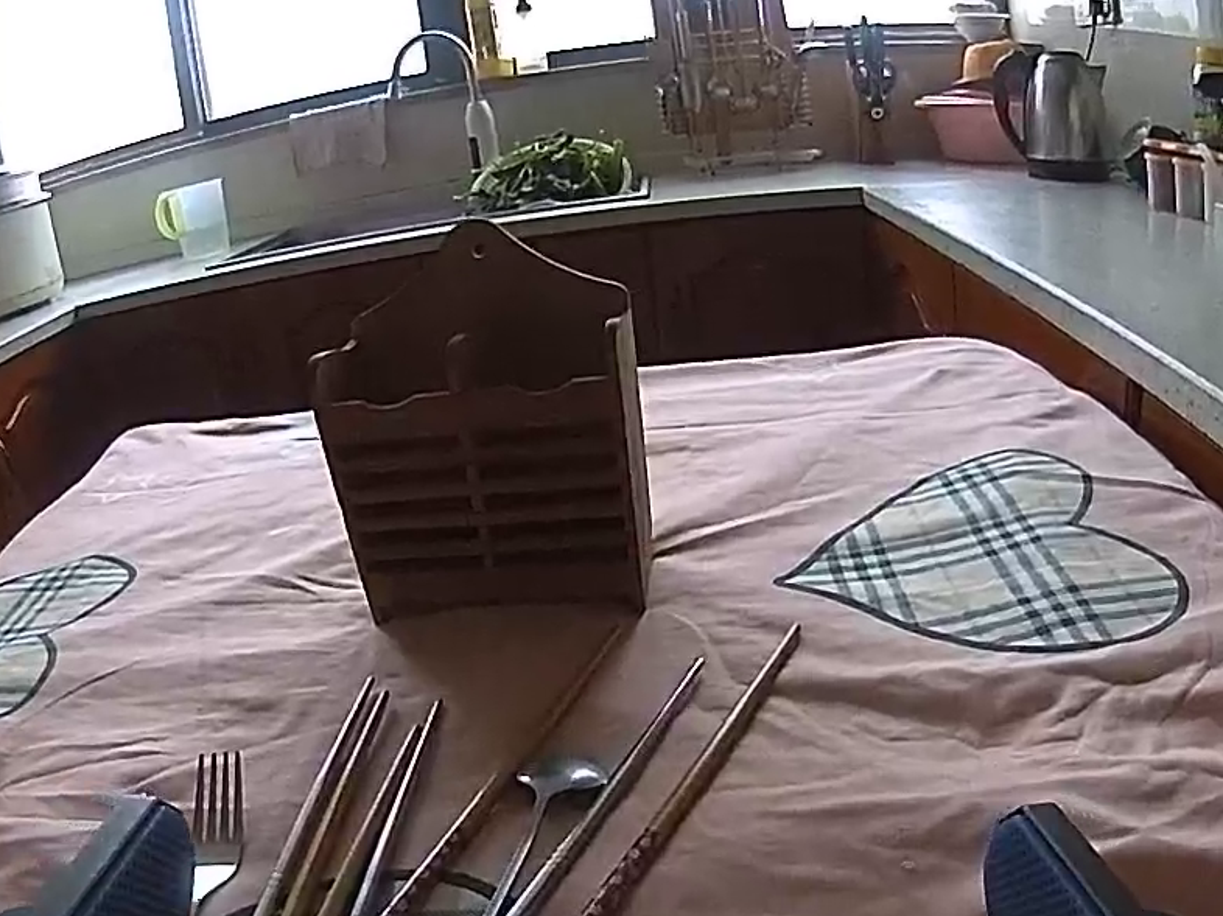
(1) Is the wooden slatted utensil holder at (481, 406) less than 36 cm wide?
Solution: Yes
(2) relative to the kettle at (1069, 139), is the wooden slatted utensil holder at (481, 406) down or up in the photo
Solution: down
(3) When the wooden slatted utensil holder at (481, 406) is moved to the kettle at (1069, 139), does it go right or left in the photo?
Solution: right
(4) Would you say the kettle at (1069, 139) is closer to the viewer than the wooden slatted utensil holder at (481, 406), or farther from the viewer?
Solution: farther
